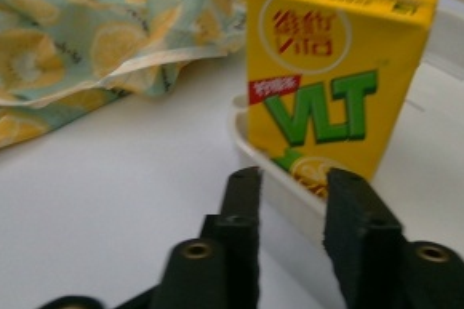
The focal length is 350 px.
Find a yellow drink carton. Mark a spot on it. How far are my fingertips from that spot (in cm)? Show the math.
Where the fingertips would meet: pixel (286, 189), depth ≈ 11.2 cm
Yellow drink carton: pixel (338, 29), depth ≈ 11.9 cm
Forward = object depth - fingertip depth = 11.9 - 11.2 = 0.7 cm
Right of the fingertips ≈ 1.8 cm
Down from the fingertips ≈ -5.4 cm
Straight-line distance = √(forward² + right² + down²) = √(0.7² + 1.8² + (-5.4)²) = 5.7 cm
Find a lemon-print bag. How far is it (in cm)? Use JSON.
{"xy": [40, 45], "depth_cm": 21.6}
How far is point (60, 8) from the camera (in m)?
0.207
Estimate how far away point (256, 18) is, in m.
0.127
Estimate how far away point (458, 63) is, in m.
0.272
